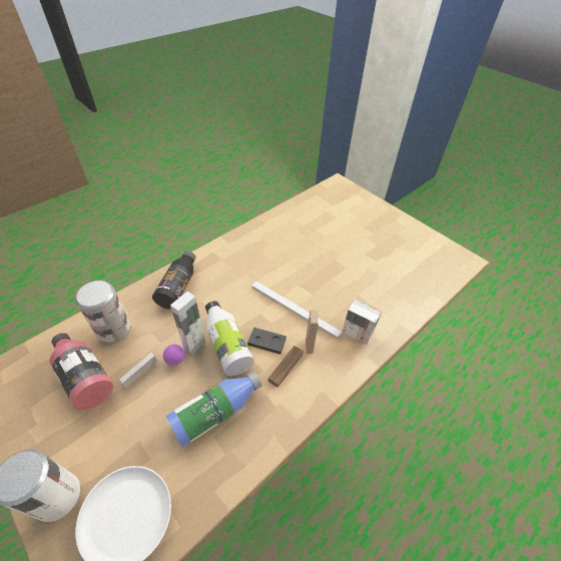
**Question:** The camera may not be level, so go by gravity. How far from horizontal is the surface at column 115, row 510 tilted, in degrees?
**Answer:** 0

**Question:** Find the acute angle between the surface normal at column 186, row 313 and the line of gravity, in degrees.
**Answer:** 90

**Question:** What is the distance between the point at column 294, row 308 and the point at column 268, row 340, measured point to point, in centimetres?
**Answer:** 10

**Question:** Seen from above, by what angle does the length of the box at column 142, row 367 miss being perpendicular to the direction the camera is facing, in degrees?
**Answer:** 51

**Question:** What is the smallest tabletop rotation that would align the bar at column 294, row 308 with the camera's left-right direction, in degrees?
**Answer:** 36

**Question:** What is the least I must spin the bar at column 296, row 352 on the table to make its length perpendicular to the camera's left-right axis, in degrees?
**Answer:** 33

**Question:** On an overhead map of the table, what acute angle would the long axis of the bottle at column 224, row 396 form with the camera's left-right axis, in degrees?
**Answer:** 35

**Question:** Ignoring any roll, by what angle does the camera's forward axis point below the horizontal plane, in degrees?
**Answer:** 49

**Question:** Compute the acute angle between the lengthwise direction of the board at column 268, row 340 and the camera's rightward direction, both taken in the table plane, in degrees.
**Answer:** 17

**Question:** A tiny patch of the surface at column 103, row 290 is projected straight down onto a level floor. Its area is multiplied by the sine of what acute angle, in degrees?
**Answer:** 90

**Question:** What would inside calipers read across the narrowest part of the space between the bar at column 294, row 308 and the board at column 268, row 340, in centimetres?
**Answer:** 6

